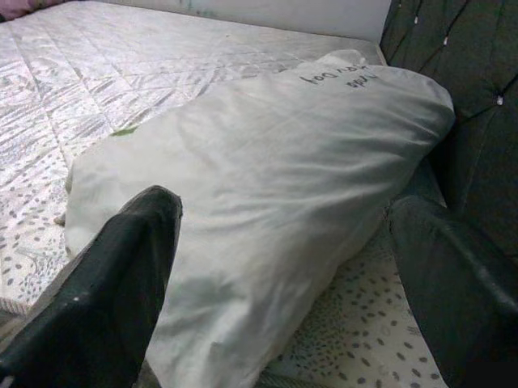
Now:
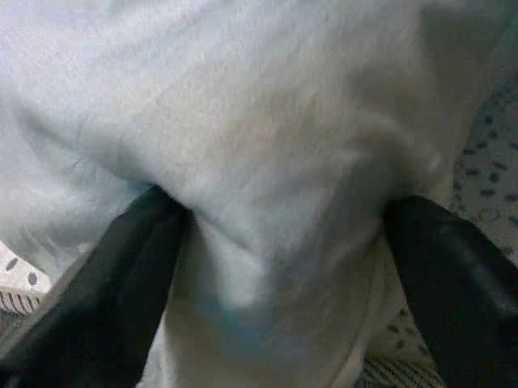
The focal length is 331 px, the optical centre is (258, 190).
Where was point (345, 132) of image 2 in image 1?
[282, 268]
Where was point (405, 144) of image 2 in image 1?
[299, 273]
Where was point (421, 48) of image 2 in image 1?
[305, 248]
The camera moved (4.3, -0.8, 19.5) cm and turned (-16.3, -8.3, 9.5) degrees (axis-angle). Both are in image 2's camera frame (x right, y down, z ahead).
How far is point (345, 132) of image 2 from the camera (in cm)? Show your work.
Match in image 1: (282, 268)
Lens distortion: small
Corrected for the turn = (282, 268) rotated by (16.3, 8.3, -9.5) degrees = (335, 164)
Disparity in y = 164 - 132 = 32 px
Pixels from centre = 164 - 190 = -26 px
Depth = (focal length * move down - pixels from centre * move ahead) / disparity = (331 * (-0.8) - (-26) * 19.5) / 32 = (-264.8 - (-507)) / 32 = 242.2 / 32 = 7.6 cm
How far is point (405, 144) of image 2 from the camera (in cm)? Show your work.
Match in image 1: (299, 273)
Lens distortion: small
Corrected for the turn = (299, 273) rotated by (16.3, 8.3, -9.5) degrees = (353, 167)
Disparity in x = 353 - 405 = -52 px
Pixels from centre = 353 - 258 = 95 px
Depth = (focal length * move right - pixels from centre * move ahead) / disparity = (331 * 4.3 - 95 * 19.5) / (-52) = (1423.3 - 1852.5) / (-52) = -429.2 / (-52) = 8.3 cm
